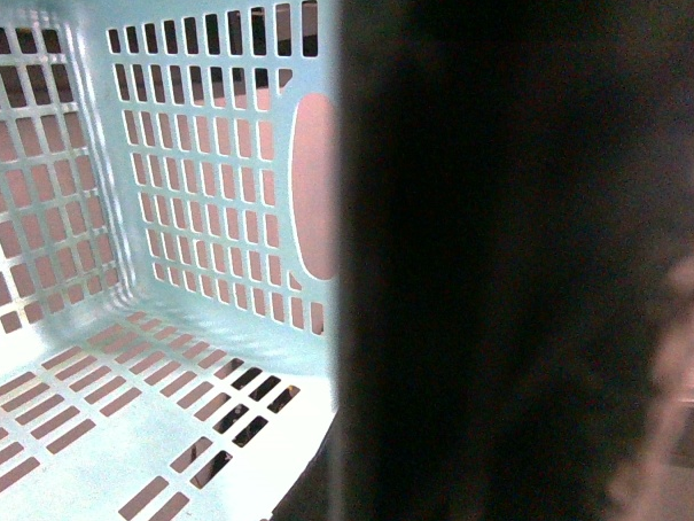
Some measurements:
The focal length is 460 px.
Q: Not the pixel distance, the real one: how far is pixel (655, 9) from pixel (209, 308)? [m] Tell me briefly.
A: About 0.301 metres apart.
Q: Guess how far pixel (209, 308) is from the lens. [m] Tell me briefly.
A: 0.334 metres.
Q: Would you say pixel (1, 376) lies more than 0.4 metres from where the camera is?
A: no
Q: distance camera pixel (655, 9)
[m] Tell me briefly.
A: Estimated at 0.108 metres.
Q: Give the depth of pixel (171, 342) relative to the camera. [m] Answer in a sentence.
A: Pixel (171, 342) sits about 0.317 metres away.
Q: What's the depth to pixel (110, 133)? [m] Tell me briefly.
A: Maybe 0.304 metres.
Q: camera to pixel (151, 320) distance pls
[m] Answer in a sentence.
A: That's 0.336 metres.
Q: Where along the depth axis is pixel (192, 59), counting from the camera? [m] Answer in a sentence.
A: Pixel (192, 59) sits about 0.256 metres away.
